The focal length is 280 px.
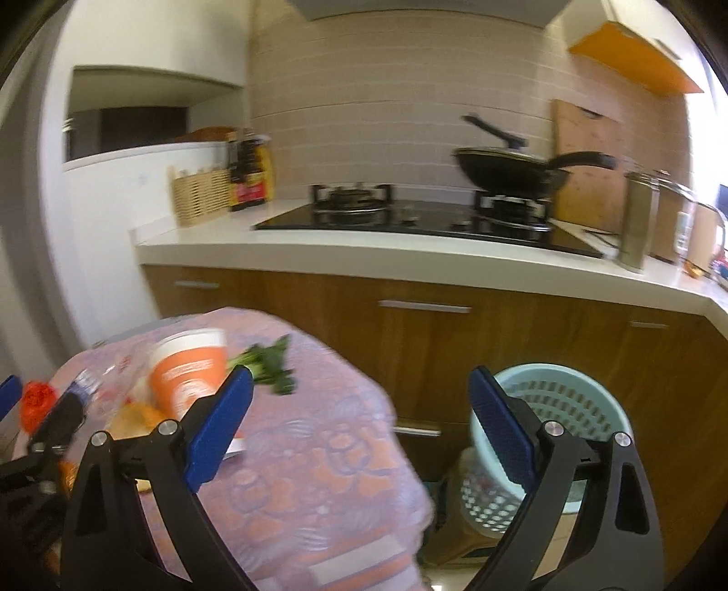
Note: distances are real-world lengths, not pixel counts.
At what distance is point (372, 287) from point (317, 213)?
0.286 m

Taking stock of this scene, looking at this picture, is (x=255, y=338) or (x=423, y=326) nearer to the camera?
(x=255, y=338)

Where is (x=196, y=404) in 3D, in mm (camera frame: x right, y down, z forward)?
(-58, 38, 79)

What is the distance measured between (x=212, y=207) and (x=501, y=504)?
36.79 inches

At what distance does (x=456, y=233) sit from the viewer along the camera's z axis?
45.0 cm

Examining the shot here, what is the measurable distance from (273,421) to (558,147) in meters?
1.062

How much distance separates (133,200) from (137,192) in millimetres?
24

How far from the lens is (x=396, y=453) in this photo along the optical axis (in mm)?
228

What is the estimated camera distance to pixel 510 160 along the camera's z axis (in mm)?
459

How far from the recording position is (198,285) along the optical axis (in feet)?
1.742

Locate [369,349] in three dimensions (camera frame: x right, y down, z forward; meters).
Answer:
(0.012, 0.100, 0.513)

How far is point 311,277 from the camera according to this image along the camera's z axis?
0.469 m

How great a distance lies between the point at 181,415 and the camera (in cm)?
18.1

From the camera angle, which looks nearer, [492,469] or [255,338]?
[492,469]

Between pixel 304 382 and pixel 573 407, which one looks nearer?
pixel 304 382

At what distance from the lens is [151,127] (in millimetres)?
722

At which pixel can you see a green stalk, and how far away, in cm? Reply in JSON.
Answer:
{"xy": [273, 364], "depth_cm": 29.4}

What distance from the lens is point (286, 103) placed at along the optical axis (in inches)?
33.02

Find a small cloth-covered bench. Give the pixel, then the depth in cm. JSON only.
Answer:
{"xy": [319, 455], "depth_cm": 22.3}
